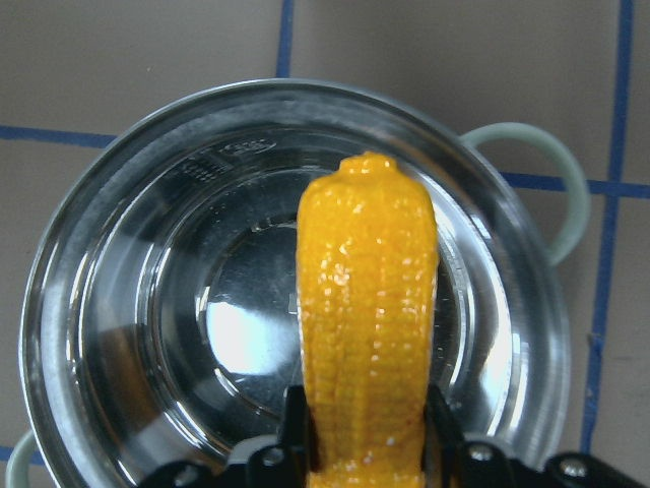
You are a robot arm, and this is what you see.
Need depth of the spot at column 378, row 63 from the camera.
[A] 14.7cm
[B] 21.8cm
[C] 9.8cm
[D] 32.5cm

D

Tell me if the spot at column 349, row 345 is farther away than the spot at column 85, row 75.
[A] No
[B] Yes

A

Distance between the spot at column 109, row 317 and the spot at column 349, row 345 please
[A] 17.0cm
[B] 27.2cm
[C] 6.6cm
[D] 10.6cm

A

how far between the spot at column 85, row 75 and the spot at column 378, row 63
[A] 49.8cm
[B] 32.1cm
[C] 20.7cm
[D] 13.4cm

C

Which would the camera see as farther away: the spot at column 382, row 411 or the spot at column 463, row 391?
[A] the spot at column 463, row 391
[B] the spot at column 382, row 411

A

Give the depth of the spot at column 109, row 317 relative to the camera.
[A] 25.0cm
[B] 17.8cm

A

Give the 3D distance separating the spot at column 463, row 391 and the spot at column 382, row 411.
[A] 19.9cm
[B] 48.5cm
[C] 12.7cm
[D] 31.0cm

C

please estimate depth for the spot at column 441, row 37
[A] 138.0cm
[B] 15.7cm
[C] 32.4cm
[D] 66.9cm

C

